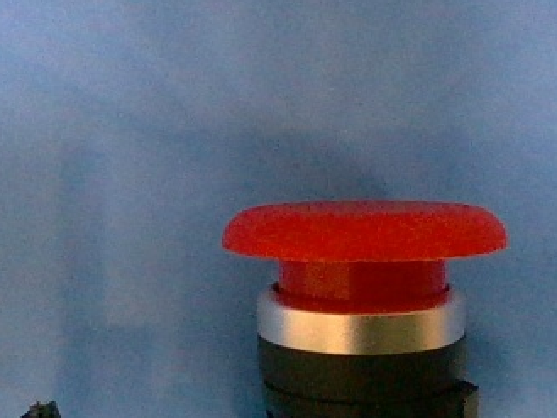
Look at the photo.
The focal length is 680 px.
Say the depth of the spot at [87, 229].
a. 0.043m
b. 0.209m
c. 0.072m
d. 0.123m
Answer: d
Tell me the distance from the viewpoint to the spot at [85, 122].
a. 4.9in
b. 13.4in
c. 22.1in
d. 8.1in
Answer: a
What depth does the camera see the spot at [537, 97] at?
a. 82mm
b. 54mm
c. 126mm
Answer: c
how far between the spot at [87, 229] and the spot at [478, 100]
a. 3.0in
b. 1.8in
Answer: a
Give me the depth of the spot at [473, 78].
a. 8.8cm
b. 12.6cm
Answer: b
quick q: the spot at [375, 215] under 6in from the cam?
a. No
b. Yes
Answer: b
